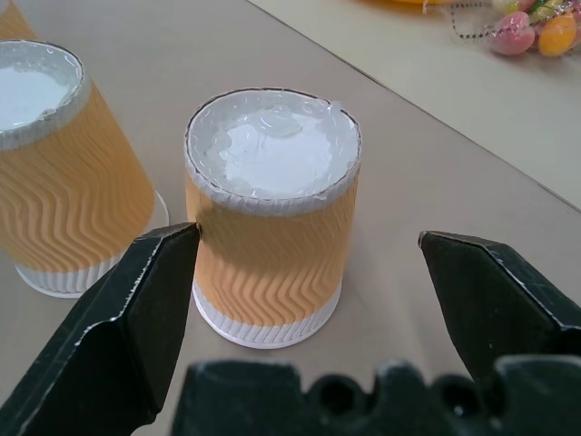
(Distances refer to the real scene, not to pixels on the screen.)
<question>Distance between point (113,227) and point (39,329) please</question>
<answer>Approximately 5.5cm.</answer>
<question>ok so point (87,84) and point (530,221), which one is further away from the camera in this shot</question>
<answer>The more distant is point (530,221).</answer>
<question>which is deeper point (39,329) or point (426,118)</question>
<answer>Point (426,118) is farther.</answer>
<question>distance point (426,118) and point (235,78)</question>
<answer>14.3cm</answer>
